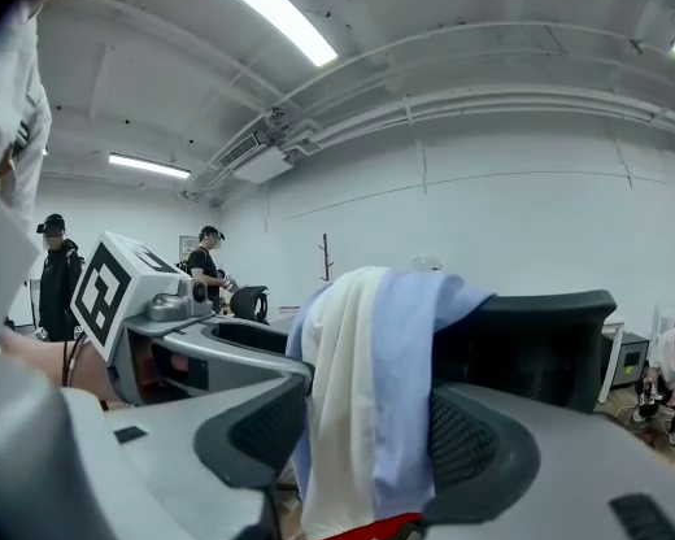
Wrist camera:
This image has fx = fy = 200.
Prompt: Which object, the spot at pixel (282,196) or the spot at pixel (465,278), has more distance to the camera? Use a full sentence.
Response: Given the spot at pixel (282,196) and the spot at pixel (465,278), the farther one from the lens is the spot at pixel (282,196).

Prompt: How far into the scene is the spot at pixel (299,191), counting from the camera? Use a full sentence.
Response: The camera sees the spot at pixel (299,191) at a depth of 2.90 m.

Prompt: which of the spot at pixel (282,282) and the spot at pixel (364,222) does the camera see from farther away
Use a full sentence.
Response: Of the spot at pixel (282,282) and the spot at pixel (364,222), the camera is farther from the spot at pixel (282,282).

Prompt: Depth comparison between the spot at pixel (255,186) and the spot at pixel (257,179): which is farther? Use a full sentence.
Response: Comparing the spot at pixel (257,179) and the spot at pixel (255,186), the more distant object is the spot at pixel (255,186).

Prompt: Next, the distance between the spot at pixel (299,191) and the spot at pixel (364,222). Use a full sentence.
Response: The segment joining the spot at pixel (299,191) and the spot at pixel (364,222) has a length of 1.26 m.

